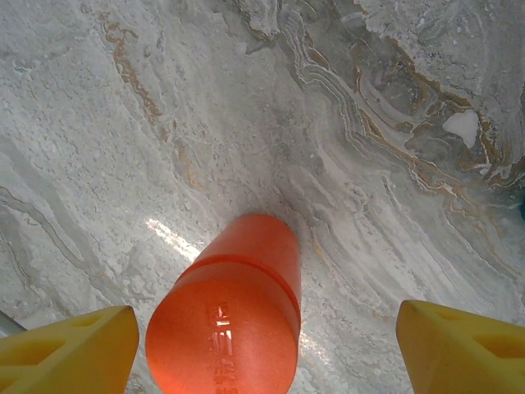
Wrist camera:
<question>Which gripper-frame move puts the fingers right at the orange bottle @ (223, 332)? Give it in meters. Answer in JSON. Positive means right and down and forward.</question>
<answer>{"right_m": -0.014, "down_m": 0.009, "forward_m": 0.003}</answer>
